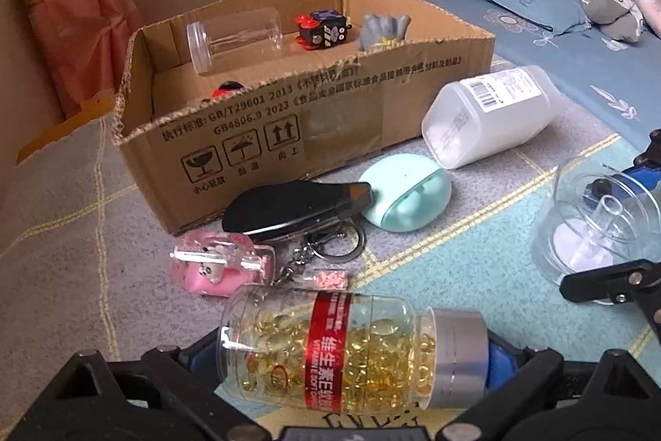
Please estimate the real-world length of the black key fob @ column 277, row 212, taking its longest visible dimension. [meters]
0.086 meters
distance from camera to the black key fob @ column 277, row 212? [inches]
7.6 inches
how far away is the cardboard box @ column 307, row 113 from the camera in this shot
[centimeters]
19.6 centimeters
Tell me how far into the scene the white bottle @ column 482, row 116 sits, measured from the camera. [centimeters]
19.1 centimeters
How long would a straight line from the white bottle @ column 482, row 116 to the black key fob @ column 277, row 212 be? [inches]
5.0 inches
